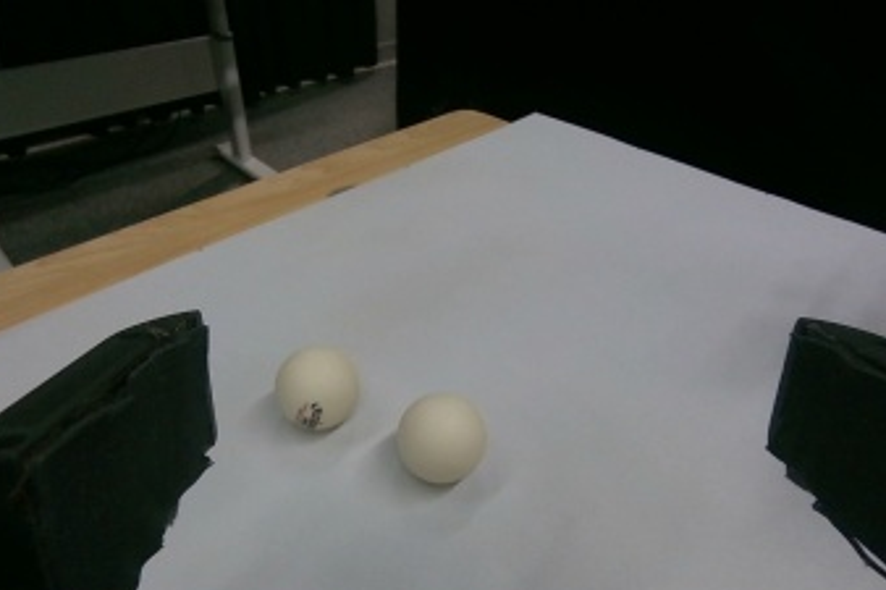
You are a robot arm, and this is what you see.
The white ball near (444, 436) measures 4 centimetres across.
Along the camera's viewing axis, the white ball near (444, 436) is 24 centimetres out.
